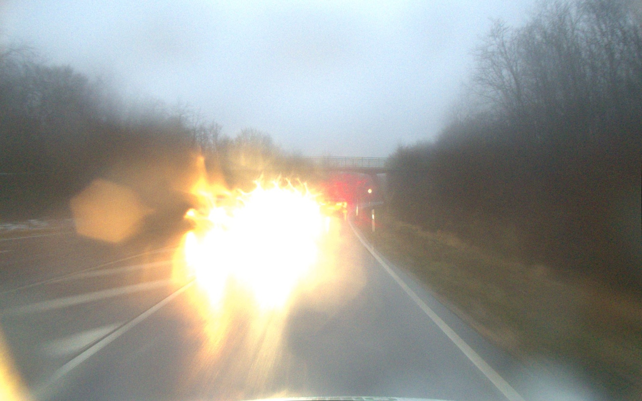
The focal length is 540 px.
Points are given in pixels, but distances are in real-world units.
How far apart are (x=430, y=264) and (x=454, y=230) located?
16143mm

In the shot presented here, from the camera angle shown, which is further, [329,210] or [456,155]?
[329,210]

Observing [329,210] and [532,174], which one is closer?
[532,174]

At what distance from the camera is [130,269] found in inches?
458

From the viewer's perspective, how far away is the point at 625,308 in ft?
25.4

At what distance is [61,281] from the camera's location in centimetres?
1016

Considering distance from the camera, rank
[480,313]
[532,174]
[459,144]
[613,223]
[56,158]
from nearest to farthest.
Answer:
[480,313] → [613,223] → [532,174] → [56,158] → [459,144]

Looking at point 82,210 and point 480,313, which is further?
point 82,210

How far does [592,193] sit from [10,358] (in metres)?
11.8

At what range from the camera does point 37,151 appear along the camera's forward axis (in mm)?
29142

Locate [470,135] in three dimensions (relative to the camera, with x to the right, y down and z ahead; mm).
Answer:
(10717, -4345, 39943)

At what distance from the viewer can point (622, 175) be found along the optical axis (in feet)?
39.0

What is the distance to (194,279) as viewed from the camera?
10.3 metres

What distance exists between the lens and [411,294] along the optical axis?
30.0 ft

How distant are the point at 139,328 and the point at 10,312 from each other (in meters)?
2.20

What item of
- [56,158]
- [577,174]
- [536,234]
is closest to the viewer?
[577,174]

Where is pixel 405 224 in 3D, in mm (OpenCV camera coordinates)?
(4736, 1542, 32125)

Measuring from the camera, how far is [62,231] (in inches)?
932

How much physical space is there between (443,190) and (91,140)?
23.6 m

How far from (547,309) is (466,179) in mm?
21561

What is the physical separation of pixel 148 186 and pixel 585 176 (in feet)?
107

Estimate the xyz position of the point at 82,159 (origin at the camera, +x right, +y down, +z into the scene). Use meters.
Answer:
(-15.63, -2.28, 34.65)

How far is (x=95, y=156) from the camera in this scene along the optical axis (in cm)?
3547
